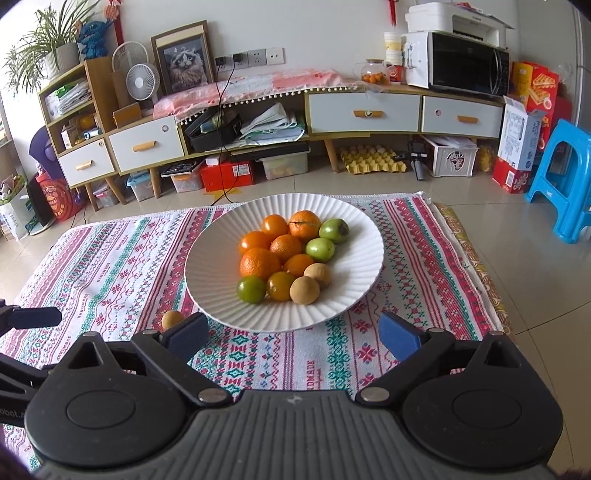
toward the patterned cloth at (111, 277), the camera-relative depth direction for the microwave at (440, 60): closer
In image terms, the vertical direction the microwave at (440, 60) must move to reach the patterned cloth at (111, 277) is down.
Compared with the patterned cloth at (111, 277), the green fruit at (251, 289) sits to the right in the photo.
